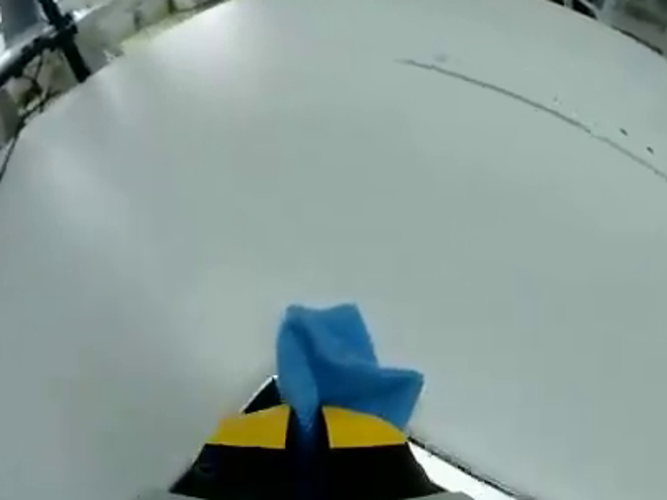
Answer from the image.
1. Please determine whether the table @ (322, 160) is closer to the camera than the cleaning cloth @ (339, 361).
no
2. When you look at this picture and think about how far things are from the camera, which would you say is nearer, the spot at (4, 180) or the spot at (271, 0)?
the spot at (4, 180)
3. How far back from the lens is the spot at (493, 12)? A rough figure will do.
44 centimeters
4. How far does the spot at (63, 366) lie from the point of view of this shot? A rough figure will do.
15 centimeters
